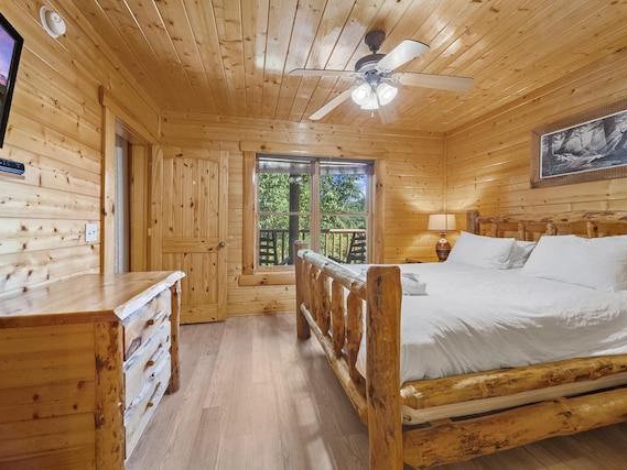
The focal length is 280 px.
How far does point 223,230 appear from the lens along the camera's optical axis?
3.37 meters

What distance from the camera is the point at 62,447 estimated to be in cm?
95

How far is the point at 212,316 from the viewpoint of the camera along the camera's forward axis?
3.32 m

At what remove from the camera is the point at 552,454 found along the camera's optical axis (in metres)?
1.43

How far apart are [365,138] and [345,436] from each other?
3.53 metres

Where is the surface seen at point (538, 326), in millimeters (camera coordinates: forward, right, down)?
(1402, 1108, 452)

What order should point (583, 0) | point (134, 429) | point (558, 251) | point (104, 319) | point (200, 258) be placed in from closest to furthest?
point (104, 319) → point (134, 429) → point (583, 0) → point (558, 251) → point (200, 258)

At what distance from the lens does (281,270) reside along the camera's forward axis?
3844 millimetres

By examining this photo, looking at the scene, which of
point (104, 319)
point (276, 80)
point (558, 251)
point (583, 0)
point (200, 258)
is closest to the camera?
point (104, 319)

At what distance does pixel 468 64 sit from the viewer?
2461 mm

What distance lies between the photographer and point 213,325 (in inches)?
127

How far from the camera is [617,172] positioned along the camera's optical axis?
91.1 inches

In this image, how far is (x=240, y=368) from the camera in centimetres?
221

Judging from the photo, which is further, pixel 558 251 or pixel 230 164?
pixel 230 164

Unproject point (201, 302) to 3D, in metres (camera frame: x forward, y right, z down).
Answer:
(3.30, -1.36, 0.81)

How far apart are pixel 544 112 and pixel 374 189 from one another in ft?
6.51

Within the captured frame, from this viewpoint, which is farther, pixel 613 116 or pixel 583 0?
pixel 613 116

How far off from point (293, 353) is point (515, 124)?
11.3 feet

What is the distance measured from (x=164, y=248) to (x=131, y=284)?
1.94 meters

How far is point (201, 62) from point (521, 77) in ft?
9.76

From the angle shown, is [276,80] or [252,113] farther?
[252,113]

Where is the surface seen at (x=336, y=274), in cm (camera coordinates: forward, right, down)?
(163, 13, 23)

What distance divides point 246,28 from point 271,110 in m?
1.43
